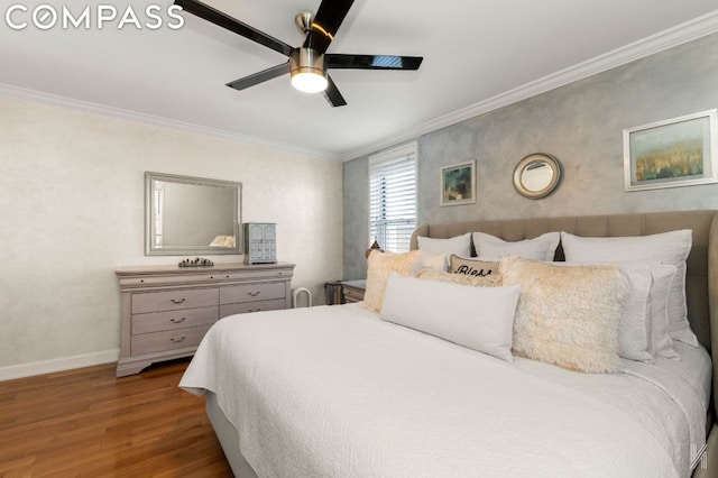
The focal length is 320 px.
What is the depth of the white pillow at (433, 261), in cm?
212.5
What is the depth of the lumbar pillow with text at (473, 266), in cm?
201.8
